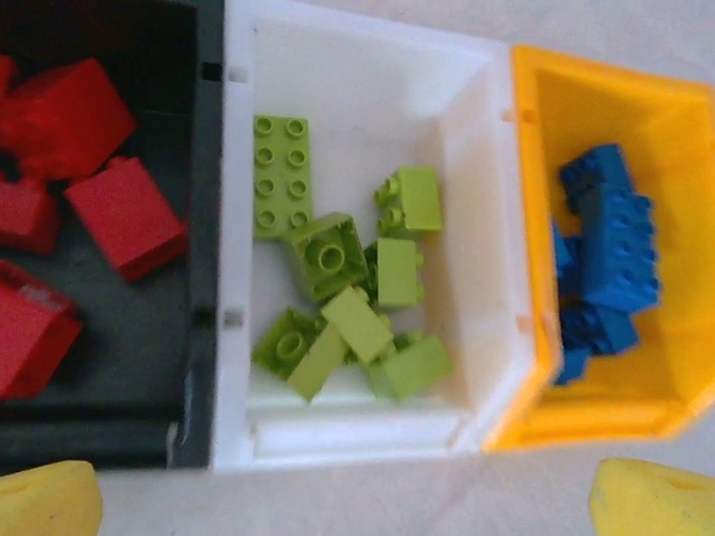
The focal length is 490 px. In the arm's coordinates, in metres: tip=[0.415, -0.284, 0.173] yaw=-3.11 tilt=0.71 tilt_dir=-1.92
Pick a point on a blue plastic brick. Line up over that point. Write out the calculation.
Blue plastic brick: pixel (618, 259)
Going straight down, the gripper lands at: (260, 443)
Gap right in the image: about 0.176 m
Gap up in the image: about 0.083 m
Image right, in the arm's axes = (cos(yaw), sin(yaw)) = (cos(-3.11), sin(-3.11)) = (-1.000, -0.032)
Image up, in the arm's axes = (-sin(yaw), cos(yaw)) = (0.032, -1.000)
Move = gap right * image right + gap up * image up = 0.176 * (-1.000, -0.032) + 0.083 * (0.032, -1.000) = (-0.173, -0.089) m
Goal = tip + move = (0.415, -0.284) + (-0.173, -0.089) = (0.242, -0.373) m
Distance to move = sqrt((-0.173)^2 + (-0.089)^2) = 0.195 m
Lined up to begin with (within 0.02 m)? 0.195 >= 0.02, so no
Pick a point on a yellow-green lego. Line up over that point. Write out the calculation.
Yellow-green lego: pixel (281, 168)
Going straight down, the gripper lands at: (260, 443)
Gap right in the image: about 0.012 m
Gap up in the image: about 0.130 m
Image right, in the arm's axes = (cos(yaw), sin(yaw)) = (cos(-3.11), sin(-3.11)) = (-1.000, -0.032)
Image up, in the arm's axes = (-sin(yaw), cos(yaw)) = (0.032, -1.000)
Move = gap right * image right + gap up * image up = 0.012 * (-1.000, -0.032) + 0.130 * (0.032, -1.000) = (-0.008, -0.130) m
Goal = tip + move = (0.415, -0.284) + (-0.008, -0.130) = (0.407, -0.414) m
Distance to move = sqrt((-0.008)^2 + (-0.130)^2) = 0.130 m
Lined up to begin with (within 0.02 m)? 0.130 >= 0.02, so no
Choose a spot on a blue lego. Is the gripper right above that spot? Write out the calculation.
Blue lego: pixel (601, 165)
Going straight down, the gripper lands at: (260, 443)
Gap right in the image: about 0.189 m
Gap up in the image: about 0.143 m
Image right, in the arm's axes = (cos(yaw), sin(yaw)) = (cos(-3.11), sin(-3.11)) = (-1.000, -0.032)
Image up, in the arm's axes = (-sin(yaw), cos(yaw)) = (0.032, -1.000)
Move = gap right * image right + gap up * image up = 0.189 * (-1.000, -0.032) + 0.143 * (0.032, -1.000) = (-0.184, -0.149) m
Goal = tip + move = (0.415, -0.284) + (-0.184, -0.149) = (0.231, -0.433) m
Distance to move = sqrt((-0.184)^2 + (-0.149)^2) = 0.237 m
Lined up (within 0.02 m)? 0.237 >= 0.02, so no
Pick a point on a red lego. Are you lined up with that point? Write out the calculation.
Red lego: pixel (126, 213)
Going straight down, the gripper lands at: (260, 443)
Gap right in the image: about -0.056 m
Gap up in the image: about 0.092 m
Image right, in the arm's axes = (cos(yaw), sin(yaw)) = (cos(-3.11), sin(-3.11)) = (-1.000, -0.032)
Image up, in the arm's axes = (-sin(yaw), cos(yaw)) = (0.032, -1.000)
Move = gap right * image right + gap up * image up = -0.056 * (-1.000, -0.032) + 0.092 * (0.032, -1.000) = (0.059, -0.090) m
Goal = tip + move = (0.415, -0.284) + (0.059, -0.090) = (0.474, -0.374) m
Distance to move = sqrt(0.059^2 + (-0.090)^2) = 0.108 m
Lined up (within 0.02 m)? 0.108 >= 0.02, so no
